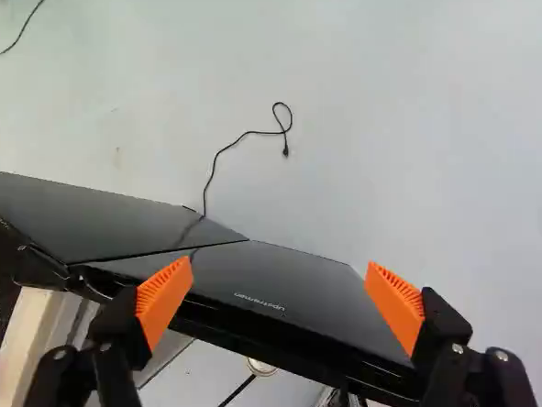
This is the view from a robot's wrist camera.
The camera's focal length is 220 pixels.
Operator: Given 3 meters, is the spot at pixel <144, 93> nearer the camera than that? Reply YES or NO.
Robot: YES
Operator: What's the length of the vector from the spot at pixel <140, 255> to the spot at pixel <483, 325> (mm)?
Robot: roughly 1270 millimeters
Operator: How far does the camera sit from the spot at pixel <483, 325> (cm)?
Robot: About 83 centimeters.
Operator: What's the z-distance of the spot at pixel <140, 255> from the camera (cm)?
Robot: Maybe 37 centimeters.
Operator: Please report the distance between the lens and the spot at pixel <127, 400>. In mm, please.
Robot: Depth: 79 millimeters.
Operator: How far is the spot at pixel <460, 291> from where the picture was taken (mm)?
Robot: Roughly 867 millimeters.
